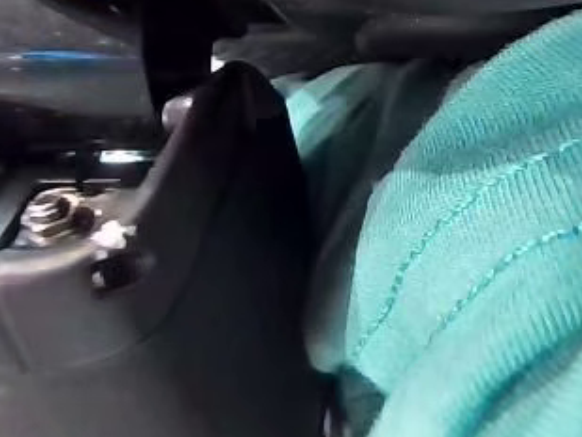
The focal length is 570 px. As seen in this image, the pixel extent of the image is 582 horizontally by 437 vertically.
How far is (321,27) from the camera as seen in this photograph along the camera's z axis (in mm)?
66

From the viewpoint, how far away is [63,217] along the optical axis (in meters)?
0.057

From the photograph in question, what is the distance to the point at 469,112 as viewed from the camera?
0.188 ft

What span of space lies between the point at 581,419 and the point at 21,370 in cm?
5.1

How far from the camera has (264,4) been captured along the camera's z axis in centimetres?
6.2

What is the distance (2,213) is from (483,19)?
0.051 meters

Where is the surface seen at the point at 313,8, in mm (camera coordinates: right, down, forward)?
(2, -20, 54)

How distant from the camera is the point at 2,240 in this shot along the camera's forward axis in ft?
0.193

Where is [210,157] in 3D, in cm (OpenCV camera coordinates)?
(-0.8, -0.7, 6.2)

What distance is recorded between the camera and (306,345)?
0.253 feet

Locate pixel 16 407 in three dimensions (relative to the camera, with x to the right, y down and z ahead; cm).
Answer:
(-2.5, 1.7, 6.0)

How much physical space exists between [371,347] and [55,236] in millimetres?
35

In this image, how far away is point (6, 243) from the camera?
58 millimetres

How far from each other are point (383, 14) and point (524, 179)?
0.022 m

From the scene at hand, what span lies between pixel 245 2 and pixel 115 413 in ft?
0.145

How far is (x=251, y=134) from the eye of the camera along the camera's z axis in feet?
0.222

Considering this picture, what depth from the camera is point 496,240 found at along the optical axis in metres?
0.054
